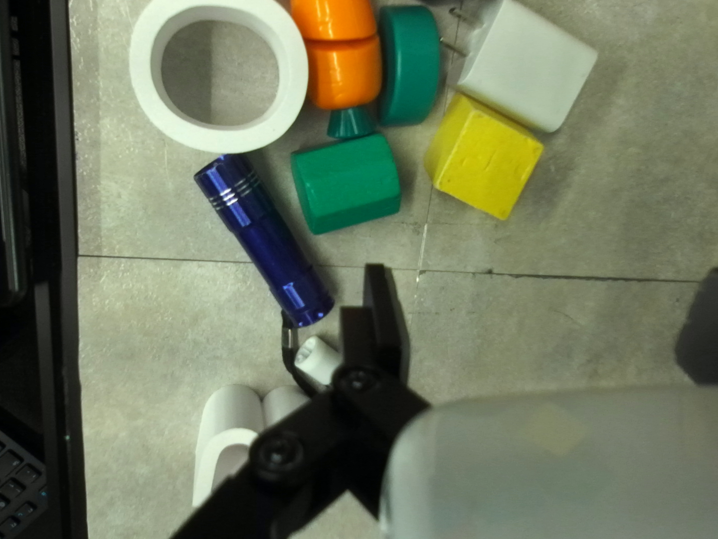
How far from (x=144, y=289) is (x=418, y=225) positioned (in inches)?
5.55

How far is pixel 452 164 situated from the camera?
0.796 ft

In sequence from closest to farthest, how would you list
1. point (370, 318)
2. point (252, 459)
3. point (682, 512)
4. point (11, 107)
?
point (682, 512), point (252, 459), point (370, 318), point (11, 107)

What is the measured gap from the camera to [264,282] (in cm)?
26.6

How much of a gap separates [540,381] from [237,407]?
18.1 centimetres

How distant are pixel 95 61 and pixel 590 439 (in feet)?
0.76

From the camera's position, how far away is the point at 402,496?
72 millimetres

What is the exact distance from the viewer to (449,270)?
290 mm

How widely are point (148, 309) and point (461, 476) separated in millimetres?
218

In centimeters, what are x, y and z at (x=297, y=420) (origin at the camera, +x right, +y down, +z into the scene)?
(-1.2, 3.0, 10.4)

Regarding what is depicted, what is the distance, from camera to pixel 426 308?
29.3cm

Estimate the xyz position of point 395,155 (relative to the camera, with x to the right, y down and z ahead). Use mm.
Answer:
(17, -56, 264)

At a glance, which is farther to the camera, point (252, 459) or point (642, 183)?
point (642, 183)

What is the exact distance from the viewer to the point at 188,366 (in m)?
0.27

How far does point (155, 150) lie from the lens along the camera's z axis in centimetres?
23.5

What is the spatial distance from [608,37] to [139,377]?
0.29 meters

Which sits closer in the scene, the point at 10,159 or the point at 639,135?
the point at 10,159

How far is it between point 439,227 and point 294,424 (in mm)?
193

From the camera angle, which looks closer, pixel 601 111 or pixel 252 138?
pixel 252 138

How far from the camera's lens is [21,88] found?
211 mm

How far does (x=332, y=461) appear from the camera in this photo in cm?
9.9

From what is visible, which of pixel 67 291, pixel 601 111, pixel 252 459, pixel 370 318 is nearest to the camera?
pixel 252 459

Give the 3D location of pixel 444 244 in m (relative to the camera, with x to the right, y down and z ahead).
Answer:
(0.044, -0.013, 0.285)
